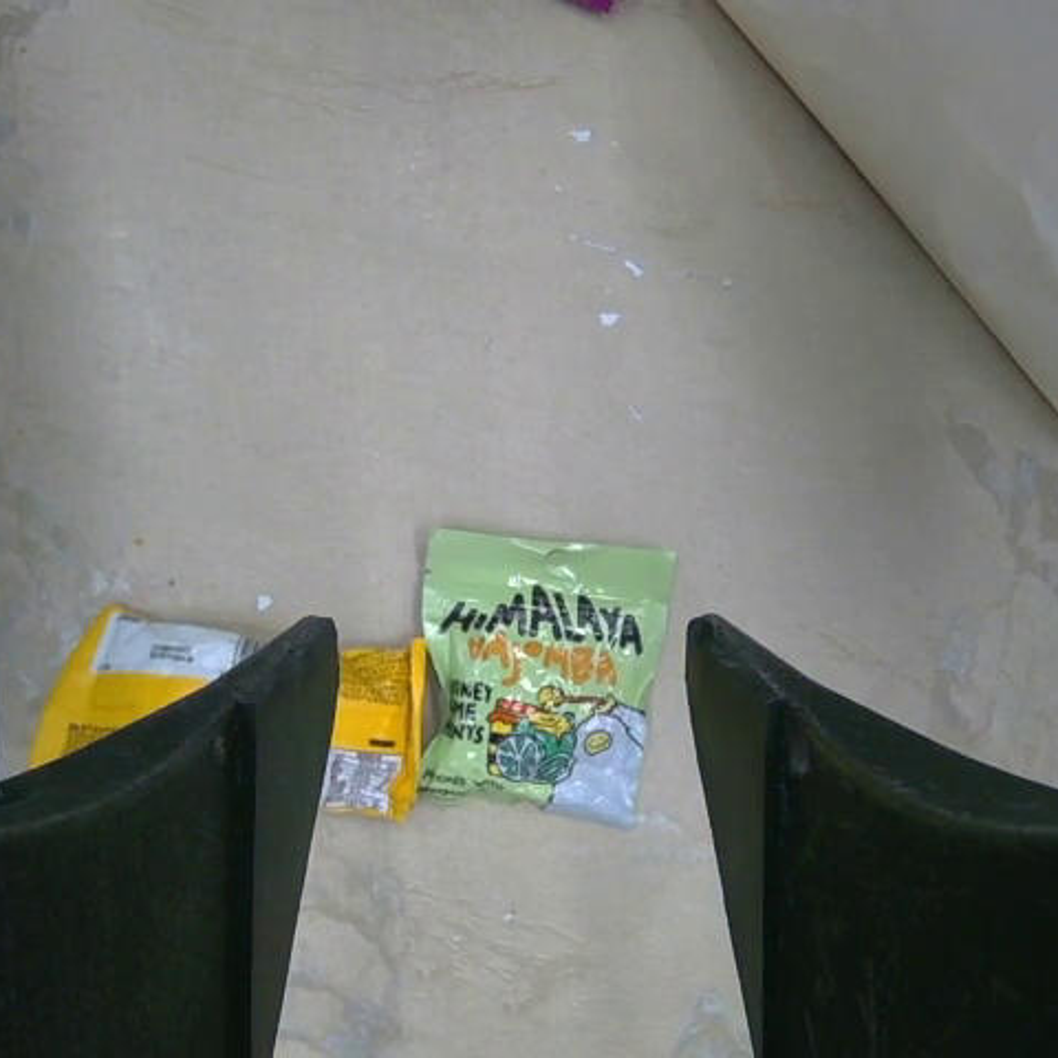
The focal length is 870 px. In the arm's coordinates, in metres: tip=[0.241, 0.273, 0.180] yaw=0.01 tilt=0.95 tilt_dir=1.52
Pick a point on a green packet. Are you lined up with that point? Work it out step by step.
Green packet: pixel (536, 673)
Where the gripper would land if it went straight down: (477, 611)
Offset right in the image ≈ 0.021 m
Offset up in the image ≈ -0.022 m
Image right, in the arm's axes = (cos(yaw), sin(yaw)) = (cos(0.01), sin(0.01)) = (1.000, 0.010)
Image up, in the arm's axes = (-sin(yaw), cos(yaw)) = (-0.010, 1.000)
Move = offset right × image right + offset up × image up = 0.021 × (1.000, 0.010) + (-0.022) × (-0.010, 1.000) = (0.021, -0.022) m
Target = tip + move = (0.241, 0.273) + (0.021, -0.022) = (0.262, 0.251) m
Distance to move = √(0.021² + (-0.022)²) = 0.030 m
Lined up (within 0.02 m)? 0.030 ≥ 0.02, so no
